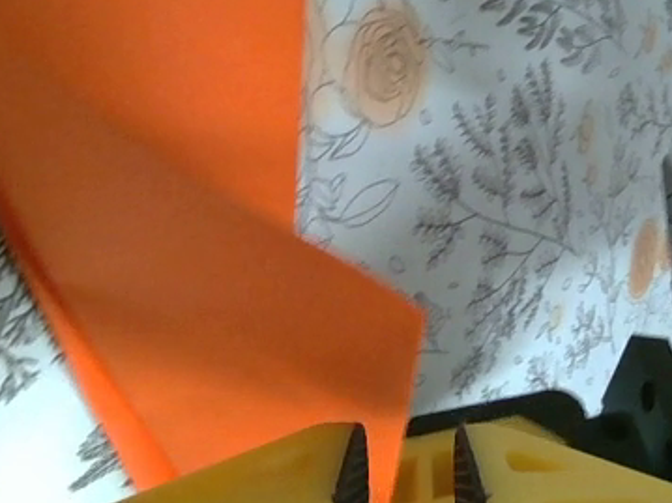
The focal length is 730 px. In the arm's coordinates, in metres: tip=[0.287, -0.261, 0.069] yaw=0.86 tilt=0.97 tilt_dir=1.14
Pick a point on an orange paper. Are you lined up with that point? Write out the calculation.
Orange paper: at (150, 114)
Spot straight below the gripper: (181, 365)
Offset right in the image ≈ 0.001 m
Offset up in the image ≈ 0.042 m
Image right, in the arm's axes = (cos(yaw), sin(yaw)) = (cos(0.86), sin(0.86)) = (0.652, 0.758)
Image up, in the arm's axes = (-sin(yaw), cos(yaw)) = (-0.758, 0.652)
Move = offset right · image right + offset up · image up = 0.001 · (0.652, 0.758) + 0.042 · (-0.758, 0.652) = (-0.031, 0.028) m
New position = tip + move = (0.287, -0.261) + (-0.031, 0.028) = (0.256, -0.233) m
Distance to move = √((-0.031)² + 0.028²) = 0.042 m
Lined up (within 0.02 m)? 0.042 ≥ 0.02, so no
